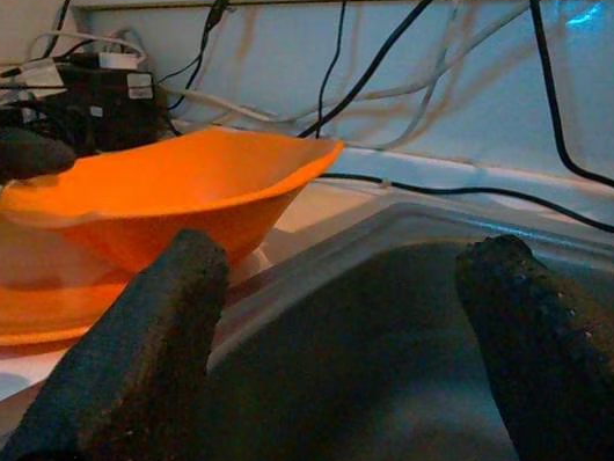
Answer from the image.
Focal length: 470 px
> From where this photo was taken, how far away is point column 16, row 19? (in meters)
0.748 meters
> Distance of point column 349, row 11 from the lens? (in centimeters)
51.0 centimeters
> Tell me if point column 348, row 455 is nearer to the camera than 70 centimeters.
Yes
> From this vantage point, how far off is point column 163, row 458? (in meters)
0.067 meters
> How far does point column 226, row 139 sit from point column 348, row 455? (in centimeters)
26.8 centimeters
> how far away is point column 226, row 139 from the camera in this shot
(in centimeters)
38.2 centimeters
